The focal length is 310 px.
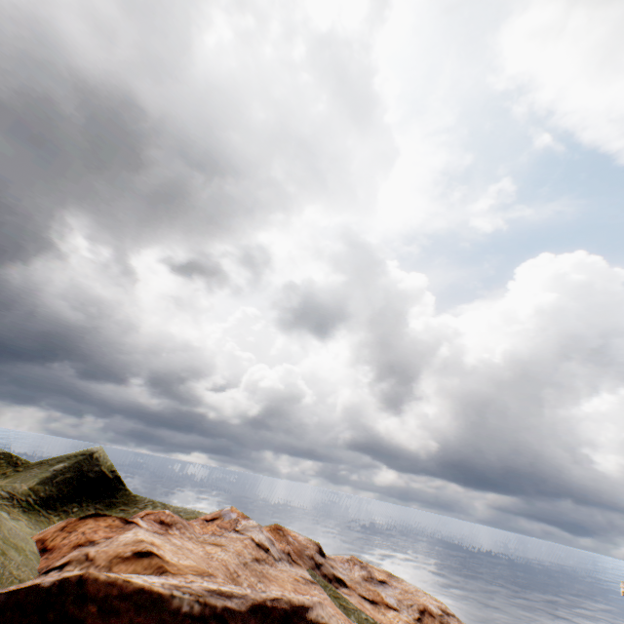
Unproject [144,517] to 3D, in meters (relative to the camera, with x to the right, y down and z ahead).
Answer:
(-9.09, 11.15, 16.95)

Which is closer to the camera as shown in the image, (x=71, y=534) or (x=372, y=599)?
(x=71, y=534)

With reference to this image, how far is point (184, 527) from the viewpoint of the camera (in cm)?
1712

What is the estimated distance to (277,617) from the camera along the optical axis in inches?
393

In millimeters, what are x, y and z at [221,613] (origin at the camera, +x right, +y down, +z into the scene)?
(-2868, 9596, 9922)

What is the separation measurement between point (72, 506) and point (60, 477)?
2893mm

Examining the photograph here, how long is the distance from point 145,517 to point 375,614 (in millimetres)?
20237

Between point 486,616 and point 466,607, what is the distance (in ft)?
12.7

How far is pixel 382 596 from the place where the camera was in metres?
27.6

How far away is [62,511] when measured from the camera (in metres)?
22.8

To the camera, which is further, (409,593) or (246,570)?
(409,593)

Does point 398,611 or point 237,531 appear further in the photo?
point 398,611

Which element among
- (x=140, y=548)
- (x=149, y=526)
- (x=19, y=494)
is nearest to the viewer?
(x=140, y=548)

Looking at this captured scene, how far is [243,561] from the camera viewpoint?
16.6 meters

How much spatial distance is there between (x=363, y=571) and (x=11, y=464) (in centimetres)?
3351

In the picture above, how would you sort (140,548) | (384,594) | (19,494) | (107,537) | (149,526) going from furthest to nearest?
(384,594) > (19,494) > (149,526) > (107,537) > (140,548)

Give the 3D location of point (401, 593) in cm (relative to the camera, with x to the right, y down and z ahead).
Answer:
(841, 2651, 2941)

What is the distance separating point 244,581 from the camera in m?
15.2

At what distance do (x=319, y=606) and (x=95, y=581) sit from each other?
23.4ft

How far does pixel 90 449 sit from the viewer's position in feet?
94.0

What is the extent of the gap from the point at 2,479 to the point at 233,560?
23008mm

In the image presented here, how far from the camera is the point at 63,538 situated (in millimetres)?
13305

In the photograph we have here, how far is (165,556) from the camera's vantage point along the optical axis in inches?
484
